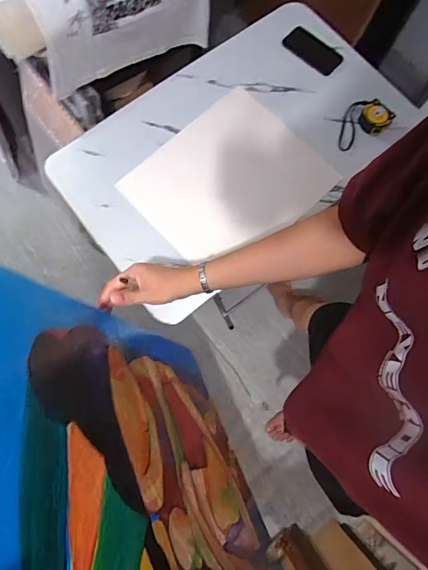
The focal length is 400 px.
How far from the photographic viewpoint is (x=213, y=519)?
0.566 m

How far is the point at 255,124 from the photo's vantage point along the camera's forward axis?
0.965m

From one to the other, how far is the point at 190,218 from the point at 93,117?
53.2 cm

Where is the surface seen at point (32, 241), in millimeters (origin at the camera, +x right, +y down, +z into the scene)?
(-739, -179, 1638)

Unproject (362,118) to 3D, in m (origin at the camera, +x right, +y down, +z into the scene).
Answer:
(0.349, -0.391, 0.942)

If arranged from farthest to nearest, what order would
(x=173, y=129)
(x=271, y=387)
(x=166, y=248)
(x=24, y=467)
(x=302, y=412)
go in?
(x=271, y=387) > (x=173, y=129) > (x=166, y=248) > (x=302, y=412) > (x=24, y=467)

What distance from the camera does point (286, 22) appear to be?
40.10 inches

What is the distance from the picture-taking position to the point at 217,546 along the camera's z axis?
52.9 centimetres

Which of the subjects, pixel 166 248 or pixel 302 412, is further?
pixel 166 248

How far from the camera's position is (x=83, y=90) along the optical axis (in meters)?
1.084

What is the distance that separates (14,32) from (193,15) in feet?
1.557

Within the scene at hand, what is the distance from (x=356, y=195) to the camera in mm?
463

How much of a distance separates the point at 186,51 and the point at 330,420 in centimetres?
116.0

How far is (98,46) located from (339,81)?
587 mm

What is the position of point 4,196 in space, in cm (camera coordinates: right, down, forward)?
(-83.2, -35.1, 159.8)

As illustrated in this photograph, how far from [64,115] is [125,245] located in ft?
1.706

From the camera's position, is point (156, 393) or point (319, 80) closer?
point (156, 393)

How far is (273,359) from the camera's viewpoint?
1451 mm

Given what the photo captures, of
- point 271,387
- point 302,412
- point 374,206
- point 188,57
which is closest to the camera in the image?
point 374,206

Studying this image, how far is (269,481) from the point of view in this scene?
1355 mm

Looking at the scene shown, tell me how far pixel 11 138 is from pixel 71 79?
1.905ft

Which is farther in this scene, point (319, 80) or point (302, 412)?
point (319, 80)

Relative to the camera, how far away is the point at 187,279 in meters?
0.594
